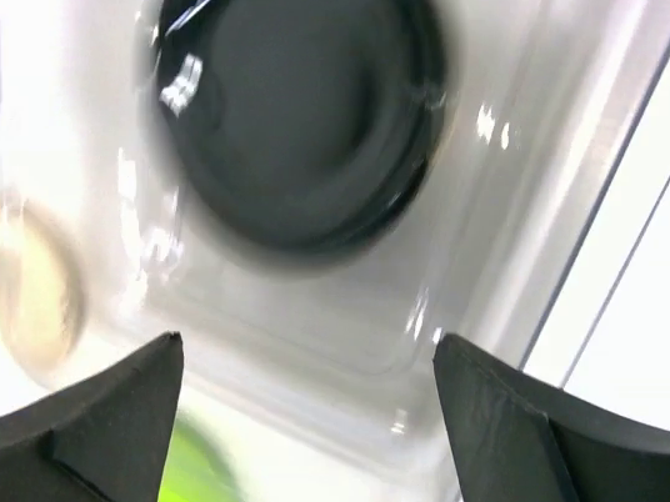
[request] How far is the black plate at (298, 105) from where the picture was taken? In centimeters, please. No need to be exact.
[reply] 24 centimeters
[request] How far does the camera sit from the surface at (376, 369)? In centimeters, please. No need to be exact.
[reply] 31 centimeters
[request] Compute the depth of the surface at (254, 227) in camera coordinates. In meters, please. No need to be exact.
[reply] 0.27 meters
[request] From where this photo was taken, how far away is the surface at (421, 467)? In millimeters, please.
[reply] 313 millimeters
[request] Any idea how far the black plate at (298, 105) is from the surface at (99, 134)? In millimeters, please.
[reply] 177 millimeters
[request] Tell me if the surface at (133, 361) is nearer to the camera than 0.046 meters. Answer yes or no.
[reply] no
